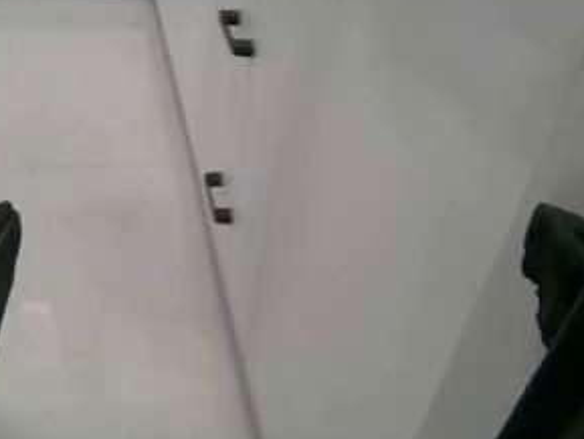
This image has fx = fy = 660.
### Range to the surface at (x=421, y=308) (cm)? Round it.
33

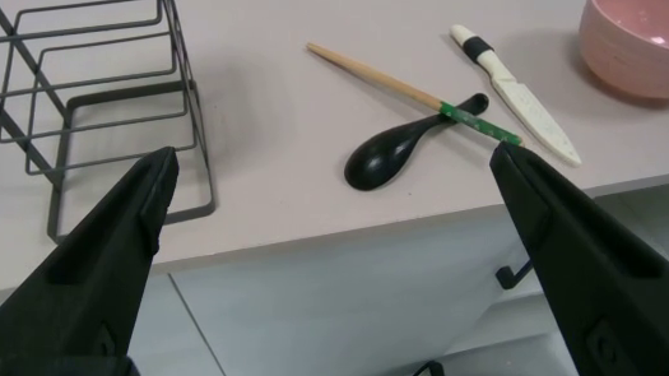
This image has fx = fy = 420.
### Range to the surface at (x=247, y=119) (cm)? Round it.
37

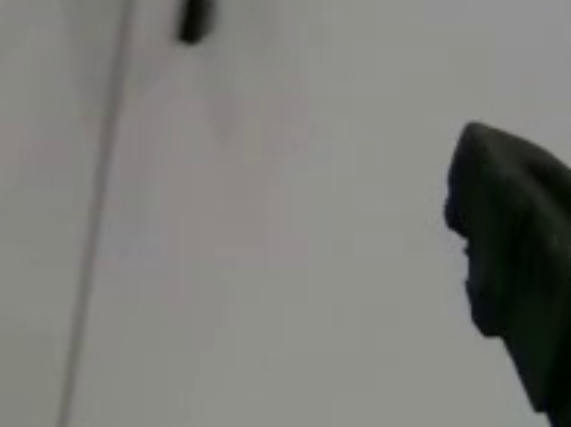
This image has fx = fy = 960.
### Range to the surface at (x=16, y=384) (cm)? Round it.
72

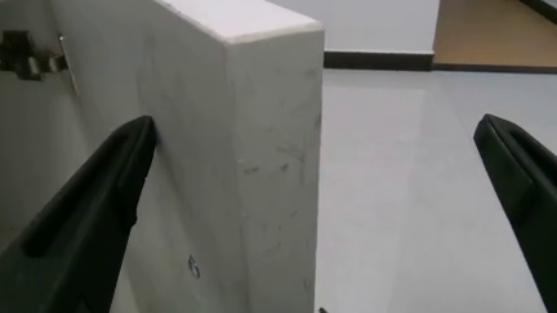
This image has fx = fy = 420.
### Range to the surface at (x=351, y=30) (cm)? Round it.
140

